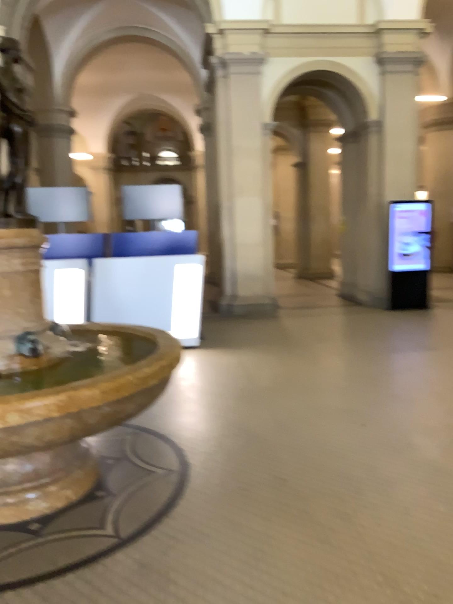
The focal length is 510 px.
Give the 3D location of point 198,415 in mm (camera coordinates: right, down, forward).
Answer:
(-229, 902, 3990)

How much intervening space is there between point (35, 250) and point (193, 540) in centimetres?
171

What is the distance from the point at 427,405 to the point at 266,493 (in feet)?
5.98

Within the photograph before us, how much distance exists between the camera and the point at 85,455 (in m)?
3.03

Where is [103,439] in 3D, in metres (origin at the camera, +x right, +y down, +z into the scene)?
(-0.85, 0.96, 3.51)

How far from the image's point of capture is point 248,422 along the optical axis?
12.5ft

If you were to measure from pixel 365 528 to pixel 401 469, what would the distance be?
0.68 metres

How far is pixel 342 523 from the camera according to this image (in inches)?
98.0

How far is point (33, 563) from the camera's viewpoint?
2277mm

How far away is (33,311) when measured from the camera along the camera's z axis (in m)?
2.81

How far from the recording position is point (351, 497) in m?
2.72

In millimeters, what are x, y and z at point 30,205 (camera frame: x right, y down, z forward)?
(-1136, -548, 2939)

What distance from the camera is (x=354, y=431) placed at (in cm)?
357

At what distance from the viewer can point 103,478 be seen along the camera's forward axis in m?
3.03

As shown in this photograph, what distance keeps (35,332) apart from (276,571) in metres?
1.71

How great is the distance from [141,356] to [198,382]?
5.72ft

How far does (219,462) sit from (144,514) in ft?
2.20

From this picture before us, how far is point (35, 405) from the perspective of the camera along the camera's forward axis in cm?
208
